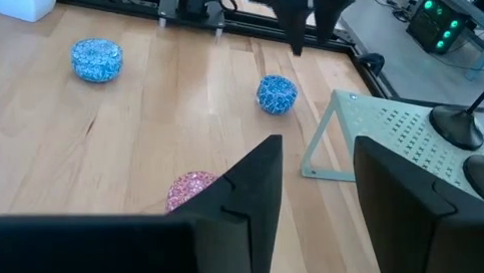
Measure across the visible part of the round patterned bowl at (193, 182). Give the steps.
Real span ≈ 4.8 cm
Opposite edges: (166, 200), (207, 173)
Apparent span = sqrt((207 - 166)^2 + (200 - 173)^2) = 49 px
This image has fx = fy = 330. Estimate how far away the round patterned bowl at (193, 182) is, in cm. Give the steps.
Distance from the camera = focal length * real span / apparent span = 330 * 4.8 / 49 = 32.3 cm
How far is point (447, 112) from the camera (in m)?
0.393
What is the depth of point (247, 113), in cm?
50.2
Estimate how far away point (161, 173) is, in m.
0.377
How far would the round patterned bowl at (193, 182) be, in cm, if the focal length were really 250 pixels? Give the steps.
Distance from the camera = focal length * real span / apparent span = 250 * 4.8 / 49 = 24.5 cm
